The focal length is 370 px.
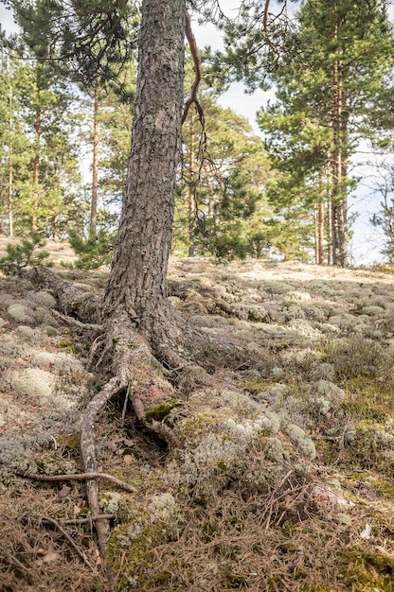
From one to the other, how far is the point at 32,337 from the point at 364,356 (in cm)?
395

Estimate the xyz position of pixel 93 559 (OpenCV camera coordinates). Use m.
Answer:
(-0.53, 1.36, 1.93)

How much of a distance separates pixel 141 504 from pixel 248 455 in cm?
76

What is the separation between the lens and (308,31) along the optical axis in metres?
6.52

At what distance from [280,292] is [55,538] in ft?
23.6

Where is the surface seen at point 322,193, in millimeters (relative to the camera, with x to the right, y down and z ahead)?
(4833, -3958, 14406)

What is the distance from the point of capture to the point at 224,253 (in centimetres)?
700

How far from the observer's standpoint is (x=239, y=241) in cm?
701

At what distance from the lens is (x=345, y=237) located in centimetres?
1495

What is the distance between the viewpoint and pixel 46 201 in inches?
727

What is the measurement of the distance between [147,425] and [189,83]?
18.9 m

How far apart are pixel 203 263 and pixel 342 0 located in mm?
6872

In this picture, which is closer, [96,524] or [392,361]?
[96,524]

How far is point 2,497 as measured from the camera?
212 centimetres

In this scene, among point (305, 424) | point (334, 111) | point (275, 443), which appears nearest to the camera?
point (275, 443)

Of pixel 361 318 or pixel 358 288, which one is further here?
pixel 358 288

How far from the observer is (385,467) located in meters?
2.85

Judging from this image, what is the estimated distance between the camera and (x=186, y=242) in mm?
8070

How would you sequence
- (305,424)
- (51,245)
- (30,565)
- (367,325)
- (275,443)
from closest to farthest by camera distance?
(30,565), (275,443), (305,424), (367,325), (51,245)

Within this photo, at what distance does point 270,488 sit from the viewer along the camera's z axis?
2363mm

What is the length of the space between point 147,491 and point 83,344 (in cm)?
235

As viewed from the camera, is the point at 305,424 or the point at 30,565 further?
the point at 305,424

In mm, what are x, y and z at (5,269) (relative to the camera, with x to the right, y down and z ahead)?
(-3461, -487, 6750)
